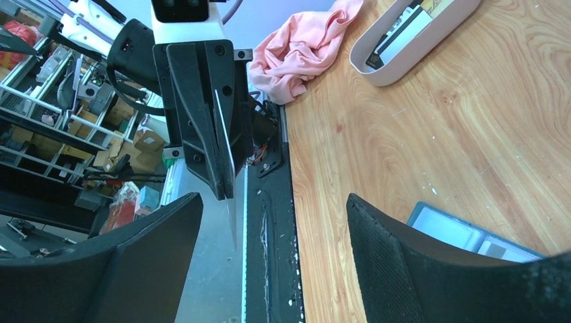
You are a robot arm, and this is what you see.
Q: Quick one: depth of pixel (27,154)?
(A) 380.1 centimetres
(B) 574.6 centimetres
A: (A) 380.1 centimetres
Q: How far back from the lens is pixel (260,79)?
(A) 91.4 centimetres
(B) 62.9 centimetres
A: (B) 62.9 centimetres
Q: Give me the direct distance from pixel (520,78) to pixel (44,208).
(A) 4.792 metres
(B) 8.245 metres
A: (A) 4.792 metres
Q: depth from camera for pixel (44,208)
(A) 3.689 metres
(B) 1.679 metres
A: (A) 3.689 metres
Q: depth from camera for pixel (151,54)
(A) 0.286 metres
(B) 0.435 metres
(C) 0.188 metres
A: (A) 0.286 metres
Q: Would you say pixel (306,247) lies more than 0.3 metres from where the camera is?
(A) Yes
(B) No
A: (A) Yes
